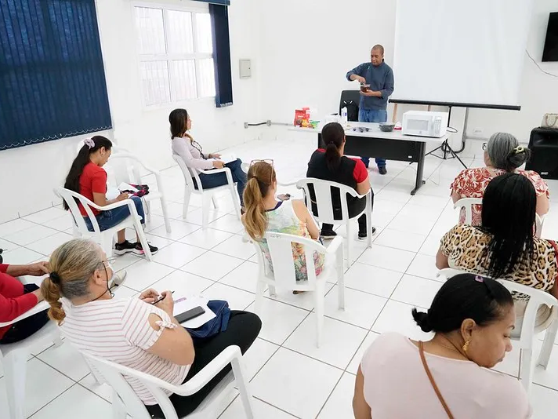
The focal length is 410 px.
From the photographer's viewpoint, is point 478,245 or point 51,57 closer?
point 478,245

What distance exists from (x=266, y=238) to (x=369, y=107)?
378 centimetres

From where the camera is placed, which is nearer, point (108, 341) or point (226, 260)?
point (108, 341)

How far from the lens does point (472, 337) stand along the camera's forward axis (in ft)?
3.58

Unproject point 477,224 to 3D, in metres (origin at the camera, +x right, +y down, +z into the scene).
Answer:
(1.26, 0.09, 2.65)

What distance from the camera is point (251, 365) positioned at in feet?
7.18

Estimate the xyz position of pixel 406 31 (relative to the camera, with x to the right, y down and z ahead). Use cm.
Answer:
(174, -242, 568)

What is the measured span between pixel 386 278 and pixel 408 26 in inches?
162

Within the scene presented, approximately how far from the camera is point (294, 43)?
684cm

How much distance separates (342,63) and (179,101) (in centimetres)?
260

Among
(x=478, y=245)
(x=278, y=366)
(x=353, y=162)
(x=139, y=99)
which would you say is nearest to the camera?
(x=478, y=245)

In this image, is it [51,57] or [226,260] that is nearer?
[226,260]

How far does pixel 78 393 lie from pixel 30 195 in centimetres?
306

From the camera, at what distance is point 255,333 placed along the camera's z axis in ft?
6.09

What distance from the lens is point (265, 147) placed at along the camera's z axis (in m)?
7.00

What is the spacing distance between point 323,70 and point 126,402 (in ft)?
20.3

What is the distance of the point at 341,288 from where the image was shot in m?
2.60

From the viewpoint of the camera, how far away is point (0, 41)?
3.80 meters

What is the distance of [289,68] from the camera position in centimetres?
703

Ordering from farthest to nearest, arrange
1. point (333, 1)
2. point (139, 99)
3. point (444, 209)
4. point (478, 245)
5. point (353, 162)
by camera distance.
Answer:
1. point (333, 1)
2. point (139, 99)
3. point (444, 209)
4. point (353, 162)
5. point (478, 245)

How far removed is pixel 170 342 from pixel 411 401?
2.55ft

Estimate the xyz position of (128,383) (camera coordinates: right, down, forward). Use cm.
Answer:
(-51, 58, 137)

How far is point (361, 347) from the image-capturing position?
2311mm
